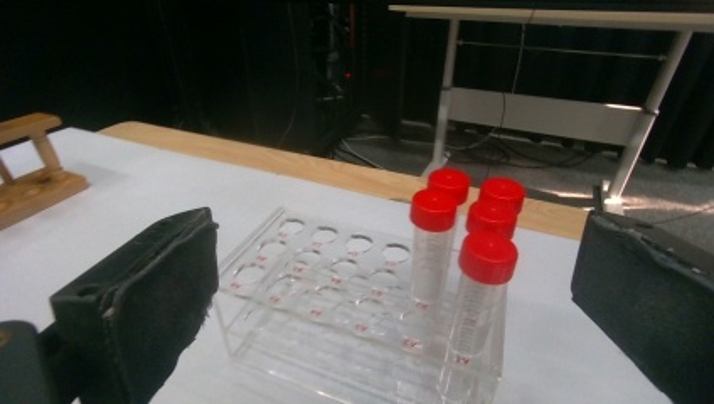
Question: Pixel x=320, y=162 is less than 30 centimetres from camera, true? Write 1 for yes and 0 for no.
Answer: 0

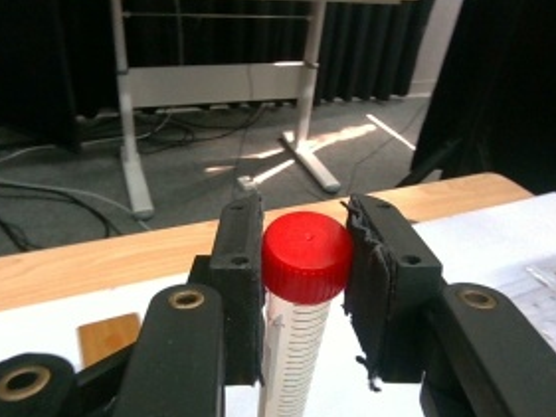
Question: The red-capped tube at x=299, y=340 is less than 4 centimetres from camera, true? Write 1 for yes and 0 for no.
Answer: 0

